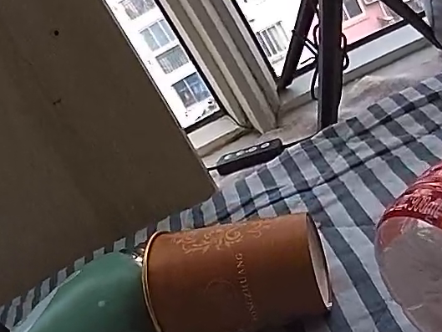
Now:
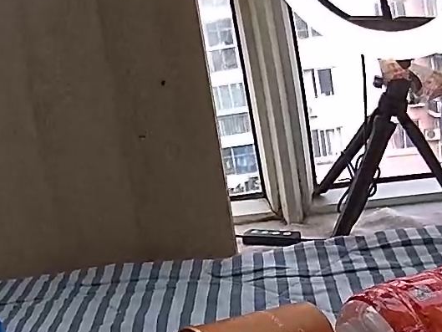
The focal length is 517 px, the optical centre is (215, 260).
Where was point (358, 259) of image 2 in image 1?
[360, 147]
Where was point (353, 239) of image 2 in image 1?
[345, 125]
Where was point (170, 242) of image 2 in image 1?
[133, 207]
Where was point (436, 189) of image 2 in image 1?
[414, 37]
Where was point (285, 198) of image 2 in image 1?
[248, 106]
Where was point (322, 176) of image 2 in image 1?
[281, 68]
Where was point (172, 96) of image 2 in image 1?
[72, 43]
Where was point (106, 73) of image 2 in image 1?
out of view
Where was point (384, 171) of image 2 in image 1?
[349, 37]
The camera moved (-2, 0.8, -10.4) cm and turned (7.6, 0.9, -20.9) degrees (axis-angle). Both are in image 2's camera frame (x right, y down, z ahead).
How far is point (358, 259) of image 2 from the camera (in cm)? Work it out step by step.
Same point in image 1: (360, 147)
Lens distortion: too large to triangulate
Depth by eye ≈ 49.6 cm
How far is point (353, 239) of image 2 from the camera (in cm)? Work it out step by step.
Same point in image 1: (345, 125)
Lens distortion: too large to triangulate
Depth by eye ≈ 52.6 cm
